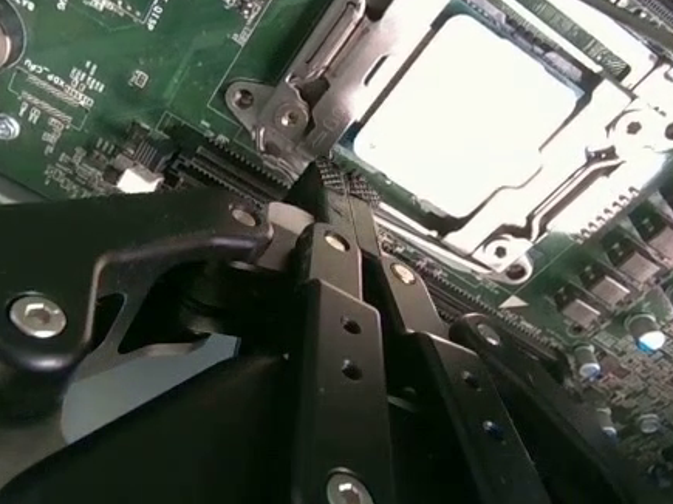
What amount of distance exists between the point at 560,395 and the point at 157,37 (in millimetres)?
121

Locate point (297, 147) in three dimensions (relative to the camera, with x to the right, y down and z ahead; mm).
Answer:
(-10, -27, 159)

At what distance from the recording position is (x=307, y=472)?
0.06 meters

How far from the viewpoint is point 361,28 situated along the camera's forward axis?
0.14 meters

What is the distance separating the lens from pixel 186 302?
4.16 inches

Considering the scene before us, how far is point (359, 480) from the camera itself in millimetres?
67

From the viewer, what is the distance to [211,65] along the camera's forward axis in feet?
0.50

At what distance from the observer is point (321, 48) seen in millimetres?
143

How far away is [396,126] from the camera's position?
0.15m

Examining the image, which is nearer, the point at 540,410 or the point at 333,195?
the point at 540,410

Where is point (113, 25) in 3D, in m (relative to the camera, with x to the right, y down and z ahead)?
(-0.056, -0.057, 0.148)

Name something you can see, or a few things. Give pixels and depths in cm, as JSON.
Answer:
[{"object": "cpu cover", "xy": [392, 13], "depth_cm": 13.6}]

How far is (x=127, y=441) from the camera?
6.5cm

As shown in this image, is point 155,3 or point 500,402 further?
point 155,3

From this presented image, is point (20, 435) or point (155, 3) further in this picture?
point (155, 3)

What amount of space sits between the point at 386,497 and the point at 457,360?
37 mm

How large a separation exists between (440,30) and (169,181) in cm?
7.9

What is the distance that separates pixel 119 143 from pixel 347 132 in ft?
0.21
